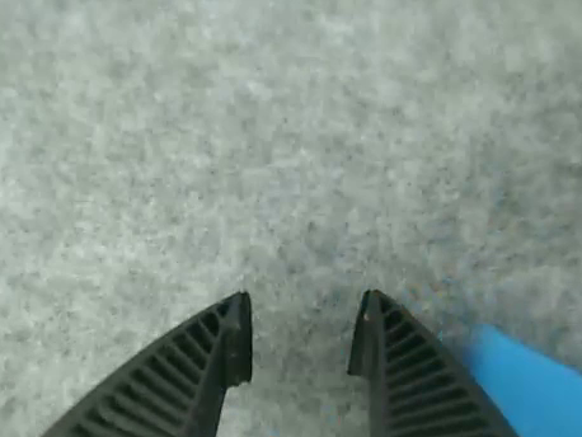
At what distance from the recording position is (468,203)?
12.4 centimetres

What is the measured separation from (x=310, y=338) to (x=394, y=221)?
0.103 feet

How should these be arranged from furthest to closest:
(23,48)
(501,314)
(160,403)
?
(23,48) > (501,314) > (160,403)

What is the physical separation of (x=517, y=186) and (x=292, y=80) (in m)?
0.055

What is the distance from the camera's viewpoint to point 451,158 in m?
0.126

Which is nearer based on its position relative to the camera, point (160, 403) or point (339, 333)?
point (160, 403)

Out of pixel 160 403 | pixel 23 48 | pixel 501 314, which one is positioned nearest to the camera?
pixel 160 403

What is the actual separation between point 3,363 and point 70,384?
1.9 cm

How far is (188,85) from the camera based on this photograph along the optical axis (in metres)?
0.139

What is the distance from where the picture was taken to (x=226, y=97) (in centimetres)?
13.7

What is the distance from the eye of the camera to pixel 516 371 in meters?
0.105

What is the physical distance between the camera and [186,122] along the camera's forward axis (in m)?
0.138

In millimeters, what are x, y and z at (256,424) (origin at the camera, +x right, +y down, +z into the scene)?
(-8, 45, 125)

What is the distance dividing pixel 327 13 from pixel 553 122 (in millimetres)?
56

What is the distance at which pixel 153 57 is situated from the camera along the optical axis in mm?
142

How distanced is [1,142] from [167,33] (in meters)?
0.051

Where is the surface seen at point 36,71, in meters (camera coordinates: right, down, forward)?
(-0.066, -0.038, 0.147)

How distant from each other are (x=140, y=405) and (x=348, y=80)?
82 millimetres

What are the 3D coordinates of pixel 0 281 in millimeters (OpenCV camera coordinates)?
(-71, 15, 141)

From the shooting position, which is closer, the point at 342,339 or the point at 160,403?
the point at 160,403

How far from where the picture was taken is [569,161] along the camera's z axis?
0.401ft

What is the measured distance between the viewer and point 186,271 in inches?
5.22

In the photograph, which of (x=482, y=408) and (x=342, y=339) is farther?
(x=342, y=339)
